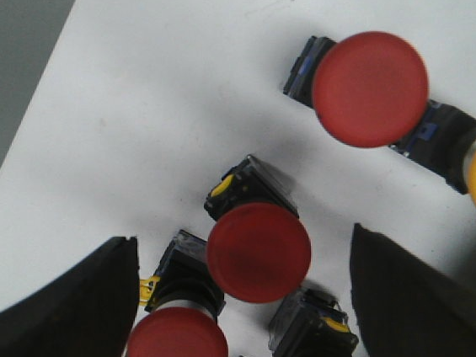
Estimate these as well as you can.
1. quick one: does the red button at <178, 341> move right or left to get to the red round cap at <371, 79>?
Right.
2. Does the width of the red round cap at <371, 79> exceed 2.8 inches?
No.
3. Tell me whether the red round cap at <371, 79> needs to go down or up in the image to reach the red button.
Down.
